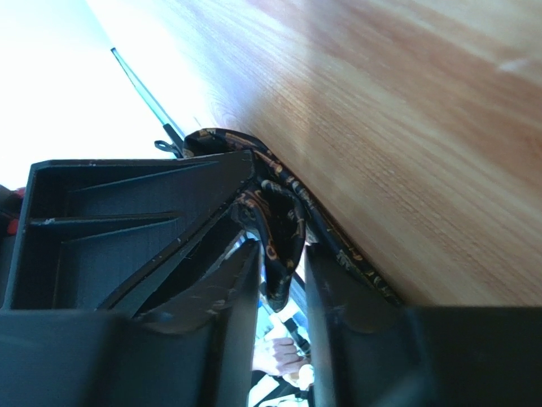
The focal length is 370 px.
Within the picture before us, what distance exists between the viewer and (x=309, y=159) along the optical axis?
0.11 m

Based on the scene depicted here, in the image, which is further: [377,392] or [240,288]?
[240,288]

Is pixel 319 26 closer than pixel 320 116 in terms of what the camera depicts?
Yes

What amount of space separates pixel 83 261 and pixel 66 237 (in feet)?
0.04

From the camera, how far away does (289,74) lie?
88mm

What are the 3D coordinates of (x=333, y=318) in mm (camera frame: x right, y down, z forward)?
(12, 22, 69)

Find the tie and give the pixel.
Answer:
(324, 229)

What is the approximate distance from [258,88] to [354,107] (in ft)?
0.16

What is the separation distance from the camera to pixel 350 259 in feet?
0.41

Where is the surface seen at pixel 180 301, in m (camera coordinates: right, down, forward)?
(-0.021, 0.022, 0.084)

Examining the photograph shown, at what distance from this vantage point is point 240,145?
15.4 cm

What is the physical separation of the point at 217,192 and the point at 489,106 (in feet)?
0.34

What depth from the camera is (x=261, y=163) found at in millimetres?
145

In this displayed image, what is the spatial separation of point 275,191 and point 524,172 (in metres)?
0.10

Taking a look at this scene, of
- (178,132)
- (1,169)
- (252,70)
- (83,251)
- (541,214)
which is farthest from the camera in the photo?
(1,169)

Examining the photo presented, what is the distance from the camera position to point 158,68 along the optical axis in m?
0.28

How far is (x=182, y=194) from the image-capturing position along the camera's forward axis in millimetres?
139

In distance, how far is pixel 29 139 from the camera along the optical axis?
0.62 meters
